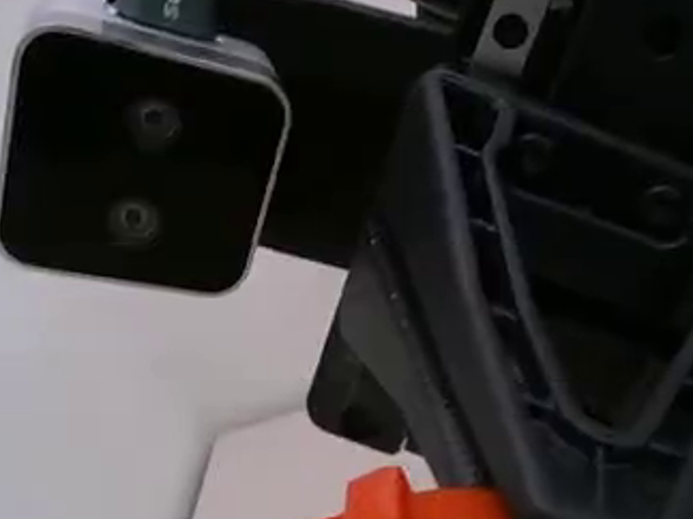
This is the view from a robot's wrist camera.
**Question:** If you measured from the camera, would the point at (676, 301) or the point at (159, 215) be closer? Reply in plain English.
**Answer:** Looking at the point at (676, 301) and the point at (159, 215), the camera sits closer to the point at (676, 301).

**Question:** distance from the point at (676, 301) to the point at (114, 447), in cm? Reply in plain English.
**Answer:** A string stretched from the point at (676, 301) to the point at (114, 447) would measure 76.0 cm.

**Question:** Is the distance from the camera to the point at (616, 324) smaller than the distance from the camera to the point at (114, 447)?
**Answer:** Yes.

